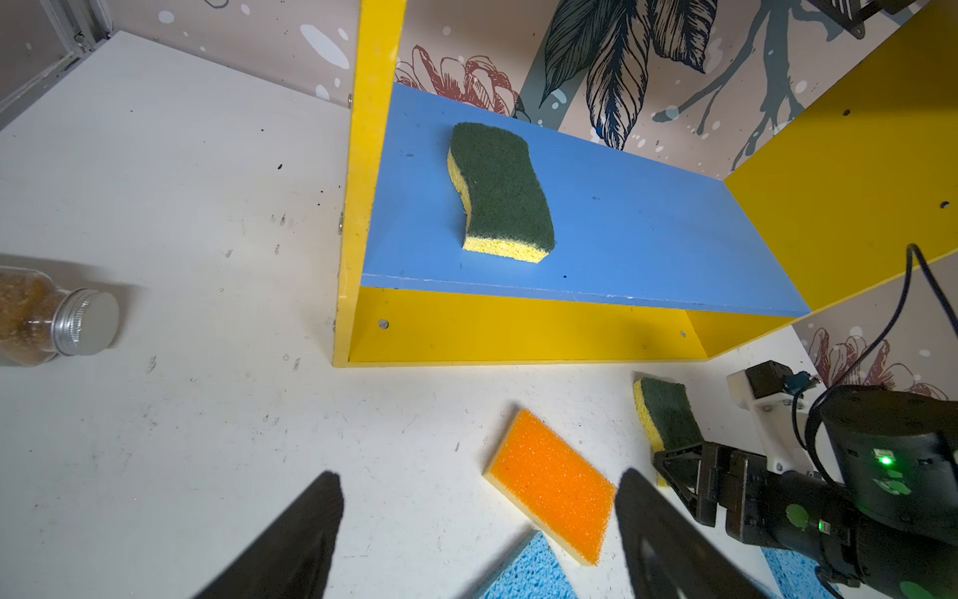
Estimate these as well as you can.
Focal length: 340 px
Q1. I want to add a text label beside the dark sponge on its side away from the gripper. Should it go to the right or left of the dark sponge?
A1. Right

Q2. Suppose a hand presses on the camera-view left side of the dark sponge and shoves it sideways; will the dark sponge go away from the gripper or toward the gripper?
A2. Away from the gripper

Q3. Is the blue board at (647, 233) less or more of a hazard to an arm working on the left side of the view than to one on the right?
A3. Less

